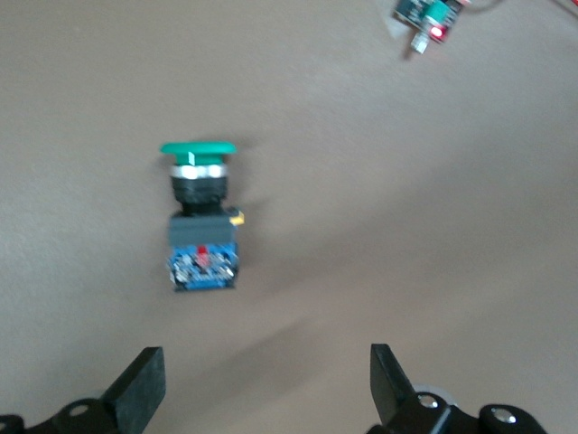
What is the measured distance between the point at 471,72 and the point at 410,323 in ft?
0.542

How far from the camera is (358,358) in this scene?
0.233 meters

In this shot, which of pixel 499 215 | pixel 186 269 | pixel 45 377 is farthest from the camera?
pixel 499 215

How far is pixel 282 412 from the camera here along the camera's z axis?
231mm

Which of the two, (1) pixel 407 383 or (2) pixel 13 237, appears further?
(2) pixel 13 237

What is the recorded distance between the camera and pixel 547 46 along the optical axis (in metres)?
0.220

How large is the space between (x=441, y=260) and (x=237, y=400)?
0.161m

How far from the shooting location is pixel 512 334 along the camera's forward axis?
247mm

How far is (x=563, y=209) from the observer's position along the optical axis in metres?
0.238

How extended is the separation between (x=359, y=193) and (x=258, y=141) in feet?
0.228

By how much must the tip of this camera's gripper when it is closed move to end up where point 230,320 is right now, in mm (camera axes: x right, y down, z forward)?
(-28, 0, 54)

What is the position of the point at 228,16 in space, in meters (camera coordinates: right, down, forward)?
(-0.036, -0.113, 0.193)

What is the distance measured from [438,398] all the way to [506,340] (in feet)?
0.595

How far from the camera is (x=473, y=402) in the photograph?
0.820 feet

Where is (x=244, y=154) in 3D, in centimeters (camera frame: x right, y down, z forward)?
(-2.8, -3.9, 20.6)

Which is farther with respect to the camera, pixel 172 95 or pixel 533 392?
pixel 533 392

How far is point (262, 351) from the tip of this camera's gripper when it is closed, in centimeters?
6.3

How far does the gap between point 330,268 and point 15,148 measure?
0.190 metres

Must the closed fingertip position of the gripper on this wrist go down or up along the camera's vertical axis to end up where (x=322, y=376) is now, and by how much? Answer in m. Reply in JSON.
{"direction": "down", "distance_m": 0.041}

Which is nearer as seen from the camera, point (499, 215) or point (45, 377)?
point (45, 377)

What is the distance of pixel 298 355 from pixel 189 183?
13.1 centimetres

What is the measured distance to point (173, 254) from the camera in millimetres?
182

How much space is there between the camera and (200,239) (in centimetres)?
18.3

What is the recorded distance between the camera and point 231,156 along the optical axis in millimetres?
205

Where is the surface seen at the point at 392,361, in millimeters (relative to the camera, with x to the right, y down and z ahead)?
(38, 53, 132)

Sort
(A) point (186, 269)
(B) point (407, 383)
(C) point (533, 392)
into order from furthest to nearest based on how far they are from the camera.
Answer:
(C) point (533, 392) → (A) point (186, 269) → (B) point (407, 383)

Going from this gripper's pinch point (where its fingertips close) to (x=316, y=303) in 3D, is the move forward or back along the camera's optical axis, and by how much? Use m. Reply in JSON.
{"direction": "forward", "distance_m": 0.060}
